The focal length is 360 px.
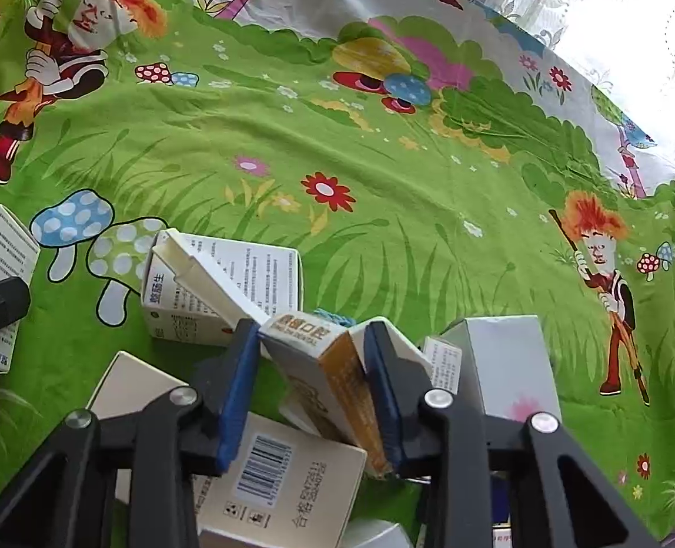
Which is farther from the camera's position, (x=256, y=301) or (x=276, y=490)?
(x=256, y=301)

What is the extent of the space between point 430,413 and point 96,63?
1.149ft

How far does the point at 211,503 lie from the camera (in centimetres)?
9.6

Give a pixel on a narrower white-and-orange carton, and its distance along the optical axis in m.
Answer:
[326,375], 0.099 m

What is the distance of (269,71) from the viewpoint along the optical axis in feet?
1.035

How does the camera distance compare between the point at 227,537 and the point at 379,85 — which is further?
the point at 379,85

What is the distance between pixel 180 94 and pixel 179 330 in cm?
20.5

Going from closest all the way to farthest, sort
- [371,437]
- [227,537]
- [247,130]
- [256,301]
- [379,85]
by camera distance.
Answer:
[227,537], [371,437], [256,301], [247,130], [379,85]

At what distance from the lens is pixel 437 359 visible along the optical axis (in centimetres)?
17.3

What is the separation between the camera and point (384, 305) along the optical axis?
222 mm

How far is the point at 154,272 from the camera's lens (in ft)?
0.456

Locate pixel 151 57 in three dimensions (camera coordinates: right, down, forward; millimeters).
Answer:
(-174, -202, 263)

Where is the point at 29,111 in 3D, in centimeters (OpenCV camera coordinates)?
(-21.9, -10.9, 16.7)

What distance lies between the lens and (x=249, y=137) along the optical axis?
258 millimetres

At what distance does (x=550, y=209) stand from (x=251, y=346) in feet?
1.242

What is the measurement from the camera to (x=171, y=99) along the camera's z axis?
0.247 metres

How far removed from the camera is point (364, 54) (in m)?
0.355

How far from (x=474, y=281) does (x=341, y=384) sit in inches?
7.33
